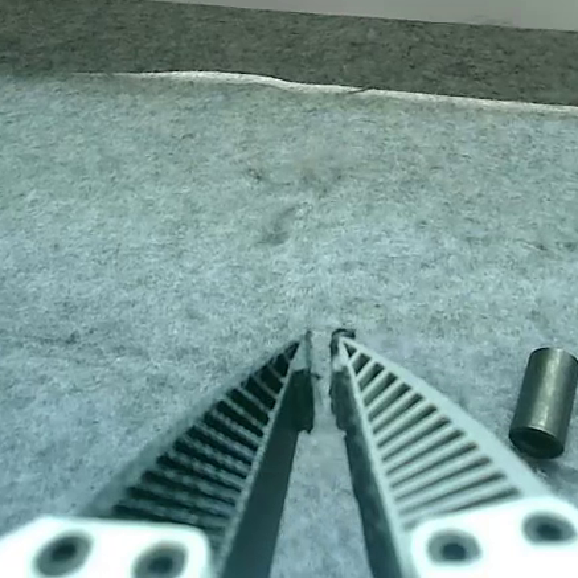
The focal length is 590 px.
Checking: how far is the sleeve from my camera right now?
0.198 metres
What is the true length of the sleeve, not its size in pixels?
0.039 metres
